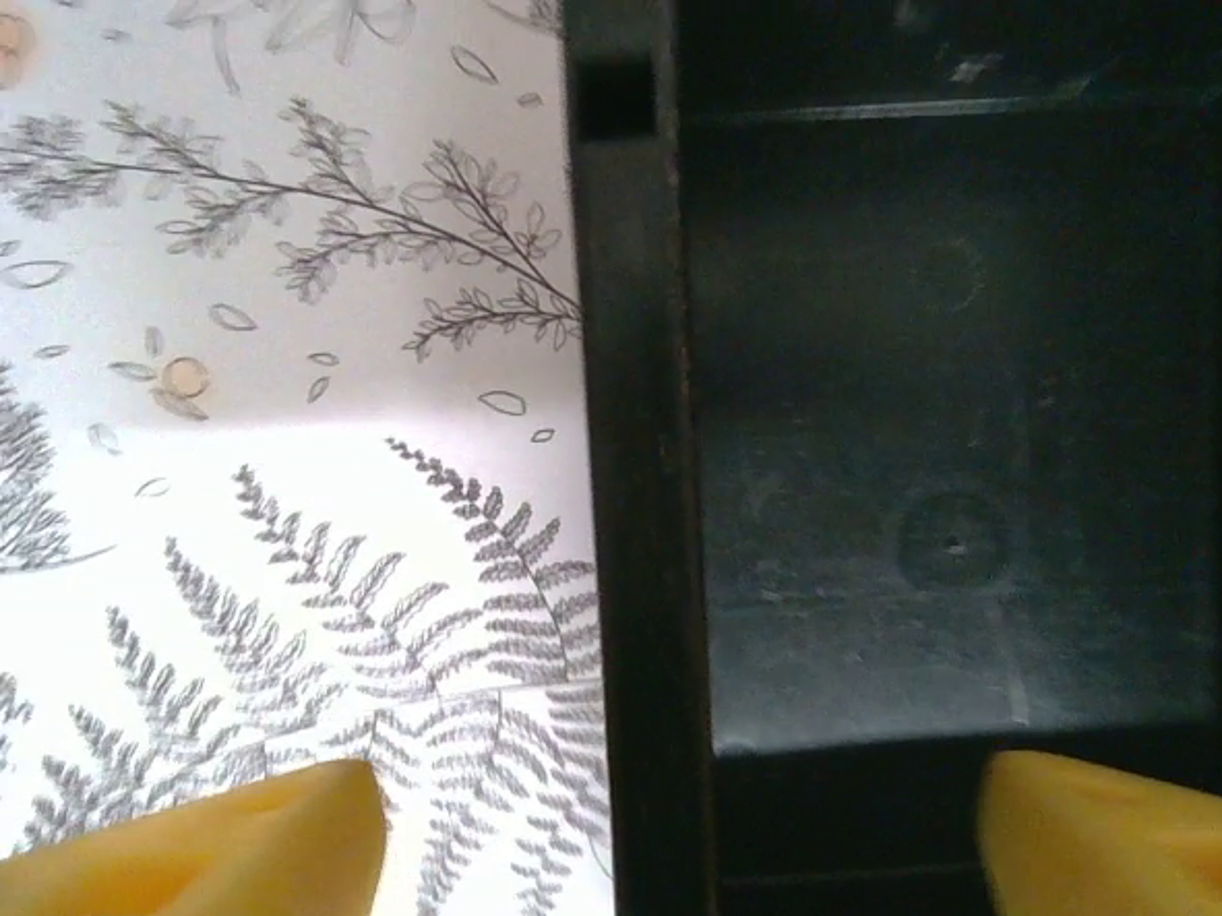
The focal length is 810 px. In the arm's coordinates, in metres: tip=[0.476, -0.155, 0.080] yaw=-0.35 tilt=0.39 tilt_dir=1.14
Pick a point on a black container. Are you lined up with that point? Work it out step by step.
Black container: pixel (958, 360)
Where the gripper would land: (671, 660)
Error right in the picture ≈ 0.053 m
Error up in the picture ≈ 0.054 m
Picture right, in the arm's axes = (cos(yaw), sin(yaw)) = (cos(-0.35), sin(-0.35)) = (0.939, -0.343)
Picture up, in the arm's axes = (-sin(yaw), cos(yaw)) = (0.343, 0.939)
Move = error right * picture right + error up * picture up = 0.053 * (0.939, -0.343) + 0.054 * (0.343, 0.939) = (0.068, 0.033) m
Goal = tip + move = (0.476, -0.155) + (0.068, 0.033) = (0.544, -0.122) m
Distance to move = sqrt(0.068^2 + 0.033^2) = 0.076 m
Lined up (within 0.02 m)? 0.076 >= 0.02, so no
